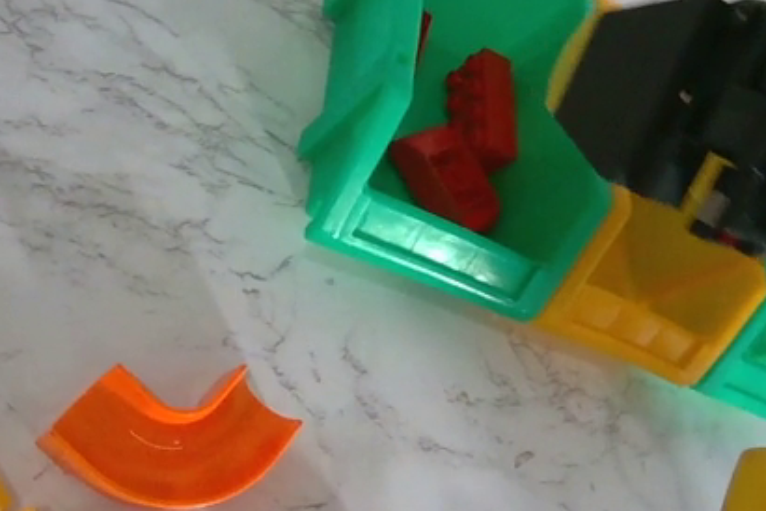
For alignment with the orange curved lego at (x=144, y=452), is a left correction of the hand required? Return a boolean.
true
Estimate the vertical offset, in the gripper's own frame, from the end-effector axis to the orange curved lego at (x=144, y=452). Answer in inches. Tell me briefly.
Move 3.9 inches down.
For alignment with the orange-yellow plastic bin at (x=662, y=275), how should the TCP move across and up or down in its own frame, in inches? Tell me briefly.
It's 6.9 inches right and 5.8 inches down.
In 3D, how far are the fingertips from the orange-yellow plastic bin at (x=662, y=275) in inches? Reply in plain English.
Straight-line range from the fingertips to the orange-yellow plastic bin at (x=662, y=275): 14.7 inches.
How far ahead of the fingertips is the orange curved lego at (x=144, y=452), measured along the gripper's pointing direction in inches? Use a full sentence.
To be level with the orange curved lego at (x=144, y=452), the gripper must still advance 4.1 inches.
